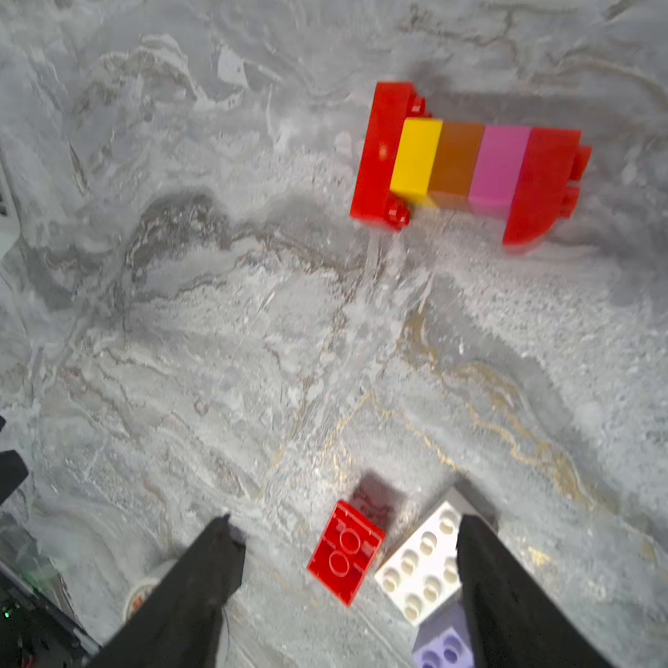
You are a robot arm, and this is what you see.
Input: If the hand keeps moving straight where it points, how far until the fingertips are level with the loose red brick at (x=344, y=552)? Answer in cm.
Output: That'd be 7.8 centimetres.
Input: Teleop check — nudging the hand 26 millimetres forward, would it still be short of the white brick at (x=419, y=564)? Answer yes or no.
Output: yes
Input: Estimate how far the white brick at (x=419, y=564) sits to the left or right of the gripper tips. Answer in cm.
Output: Roughly 3.7 centimetres right for the white brick at (x=419, y=564).
